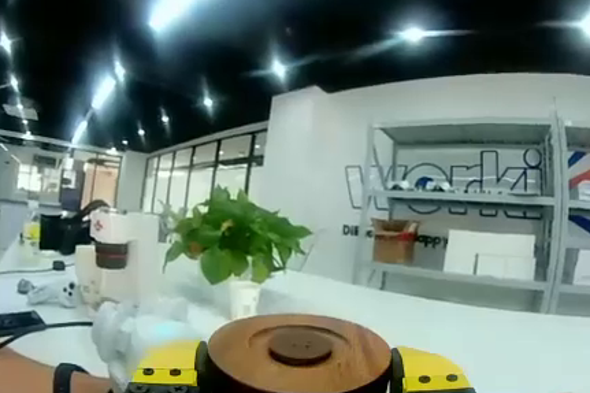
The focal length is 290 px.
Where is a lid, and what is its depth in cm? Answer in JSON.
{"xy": [299, 351], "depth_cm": 9.7}
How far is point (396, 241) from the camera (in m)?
2.088
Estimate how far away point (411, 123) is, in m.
2.117
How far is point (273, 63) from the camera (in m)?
3.147
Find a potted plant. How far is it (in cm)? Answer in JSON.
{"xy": [233, 244], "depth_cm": 66.5}
